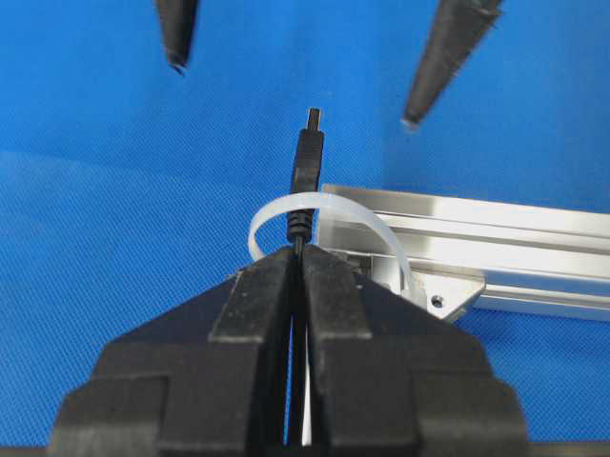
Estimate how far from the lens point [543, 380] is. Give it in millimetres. 213 mm
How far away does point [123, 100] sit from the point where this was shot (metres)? 0.275 m
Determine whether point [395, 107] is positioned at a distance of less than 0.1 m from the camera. No
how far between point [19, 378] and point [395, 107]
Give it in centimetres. 18.9 cm
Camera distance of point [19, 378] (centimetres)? 20.2 cm
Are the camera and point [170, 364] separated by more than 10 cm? No
